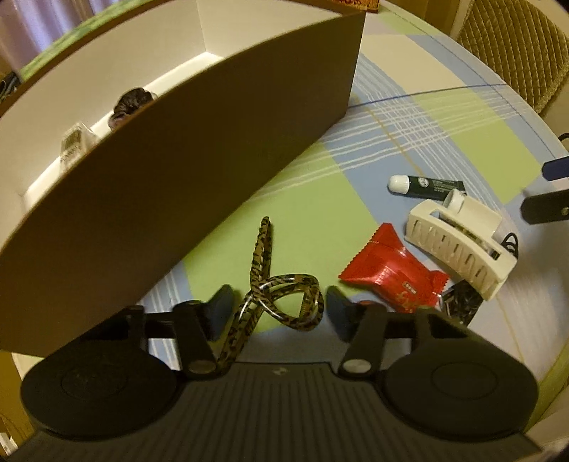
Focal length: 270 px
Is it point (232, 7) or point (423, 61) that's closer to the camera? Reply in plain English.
Point (232, 7) is the nearer one.

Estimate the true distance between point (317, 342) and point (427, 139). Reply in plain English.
They're about 226 millimeters apart.

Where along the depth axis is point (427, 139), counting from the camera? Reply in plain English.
About 239 millimeters from the camera.

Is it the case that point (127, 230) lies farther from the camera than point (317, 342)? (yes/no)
no

